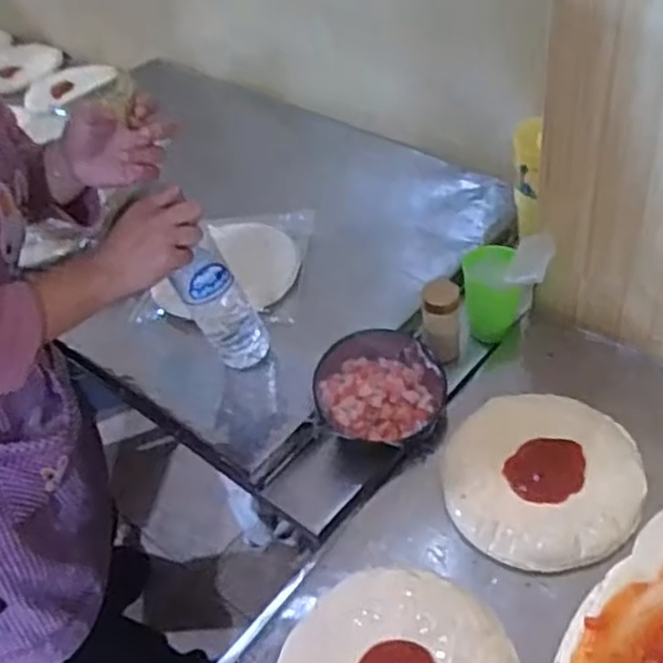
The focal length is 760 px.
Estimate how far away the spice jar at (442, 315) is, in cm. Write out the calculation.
Opposite edges: (442, 277), (442, 364)
Real size ≈ 10.7 cm
Apparent size = 364 - 277 = 87 px
Depth = focal length · real size / apparent size = 760 · 10.7 / 87 = 93.5 cm
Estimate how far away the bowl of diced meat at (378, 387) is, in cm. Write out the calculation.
Opposite edges: (312, 387), (446, 387)
Real size ≈ 15.2 cm
Apparent size = 446 - 312 = 134 px
Depth = focal length · real size / apparent size = 760 · 15.2 / 134 = 86.2 cm
